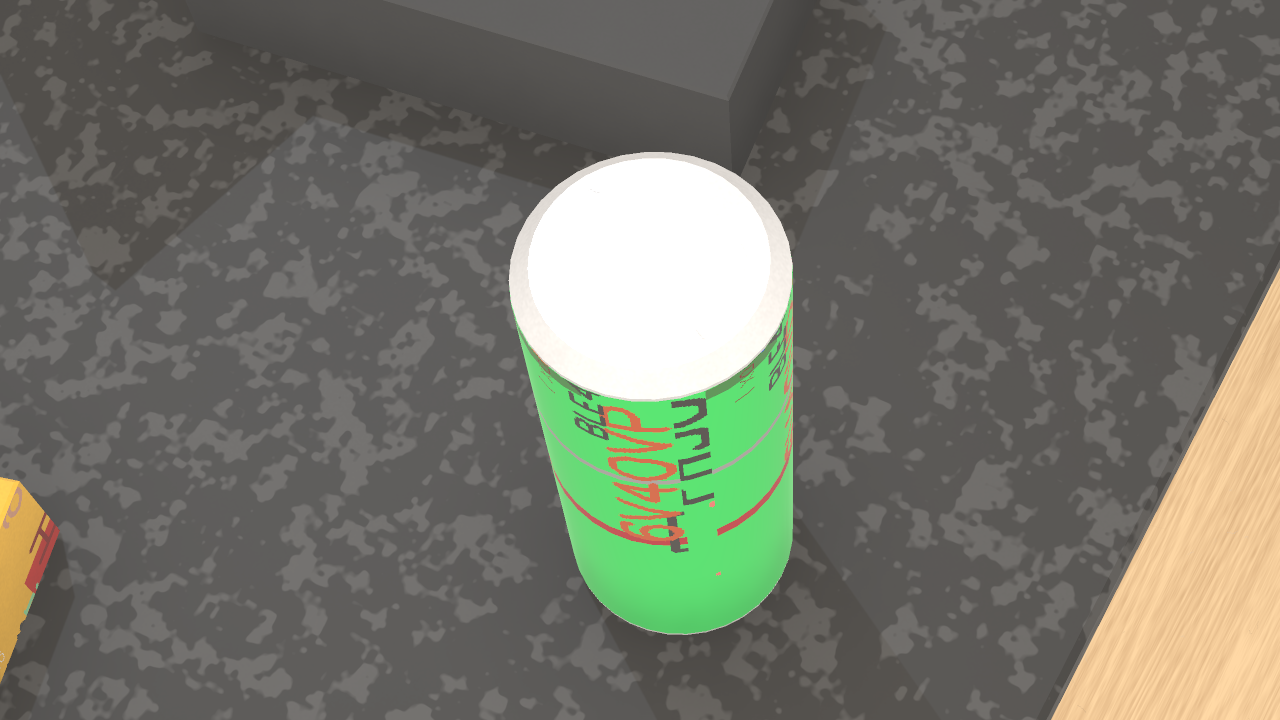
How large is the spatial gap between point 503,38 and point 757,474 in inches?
6.10

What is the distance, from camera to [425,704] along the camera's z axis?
0.48 metres

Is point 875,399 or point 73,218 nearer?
point 875,399

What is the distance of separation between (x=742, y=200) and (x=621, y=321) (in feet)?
0.11

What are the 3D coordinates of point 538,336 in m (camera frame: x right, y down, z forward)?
(-0.019, -0.004, 0.378)

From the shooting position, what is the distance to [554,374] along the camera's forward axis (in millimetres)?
379

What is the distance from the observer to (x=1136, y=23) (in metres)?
0.56

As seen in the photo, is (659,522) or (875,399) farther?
(875,399)

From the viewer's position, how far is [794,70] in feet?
1.84

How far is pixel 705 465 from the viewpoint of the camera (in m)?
0.40

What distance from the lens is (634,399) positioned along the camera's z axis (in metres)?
0.37

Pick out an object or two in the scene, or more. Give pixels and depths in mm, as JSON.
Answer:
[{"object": "can", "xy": [664, 383], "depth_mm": 372}]

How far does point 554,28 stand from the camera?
1.698 feet

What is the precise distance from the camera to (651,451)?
39.3 cm

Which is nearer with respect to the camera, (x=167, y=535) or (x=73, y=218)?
(x=167, y=535)

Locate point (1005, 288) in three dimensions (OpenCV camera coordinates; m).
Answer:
(0.093, -0.018, 0.525)

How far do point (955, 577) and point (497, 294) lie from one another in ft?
0.45

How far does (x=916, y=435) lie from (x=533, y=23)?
0.14 meters
